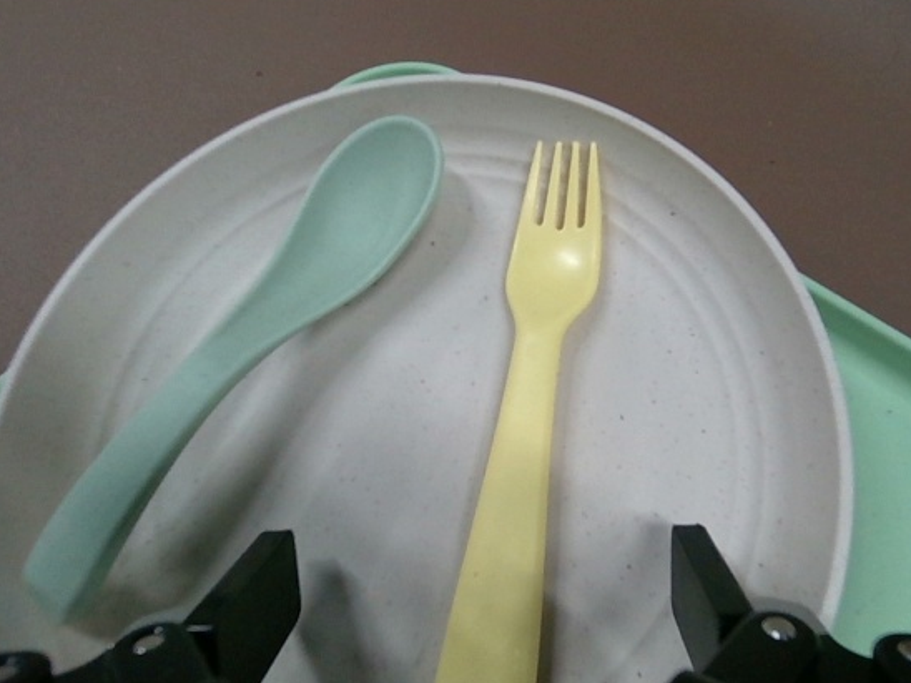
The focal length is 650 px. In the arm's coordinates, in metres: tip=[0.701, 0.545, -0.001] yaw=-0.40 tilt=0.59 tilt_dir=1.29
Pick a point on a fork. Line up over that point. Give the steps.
Fork: pixel (487, 665)
Spot straight below the gripper: (488, 557)
Error right in the image ~ 0.003 m
Error up in the image ~ -0.024 m
Image right, in the arm's axes = (cos(yaw), sin(yaw)) = (cos(-0.40), sin(-0.40)) = (0.921, -0.389)
Image up, in the arm's axes = (-sin(yaw), cos(yaw)) = (0.389, 0.921)
Move = error right * image right + error up * image up = 0.003 * (0.921, -0.389) + (-0.024) * (0.389, 0.921) = (-0.007, -0.023) m
Goal = tip + move = (0.701, 0.545) + (-0.007, -0.023) = (0.694, 0.522) m
Length of the move = sqrt((-0.007)**2 + (-0.023)**2) = 0.024 m
Lined up before moving (within 0.02 m)? 0.024 >= 0.02, so no
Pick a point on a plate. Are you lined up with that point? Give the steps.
Plate: pixel (702, 411)
Spot straight below the gripper: (488, 557)
Error right in the image ~ 0.055 m
Error up in the image ~ 0.031 m
Image right, in the arm's axes = (cos(yaw), sin(yaw)) = (cos(-0.40), sin(-0.40)) = (0.921, -0.389)
Image up, in the arm's axes = (-sin(yaw), cos(yaw)) = (0.389, 0.921)
Move = error right * image right + error up * image up = 0.055 * (0.921, -0.389) + 0.031 * (0.389, 0.921) = (0.063, 0.007) m
Goal = tip + move = (0.701, 0.545) + (0.063, 0.007) = (0.764, 0.552) m
Length of the move = sqrt(0.063**2 + 0.007**2) = 0.063 m
Lined up (within 0.02 m)? 0.063 >= 0.02, so no
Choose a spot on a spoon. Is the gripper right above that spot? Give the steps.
Spoon: pixel (373, 191)
Spot straight below the gripper: (488, 557)
Error right in the image ~ -0.027 m
Error up in the image ~ 0.089 m
Image right, in the arm's axes = (cos(yaw), sin(yaw)) = (cos(-0.40), sin(-0.40)) = (0.921, -0.389)
Image up, in the arm's axes = (-sin(yaw), cos(yaw)) = (0.389, 0.921)
Move = error right * image right + error up * image up = -0.027 * (0.921, -0.389) + 0.089 * (0.389, 0.921) = (0.010, 0.092) m
Goal = tip + move = (0.701, 0.545) + (0.010, 0.092) = (0.711, 0.637) m
Length of the move = sqrt(0.010**2 + 0.092**2) = 0.093 m
Lined up (within 0.02 m)? 0.093 >= 0.02, so no
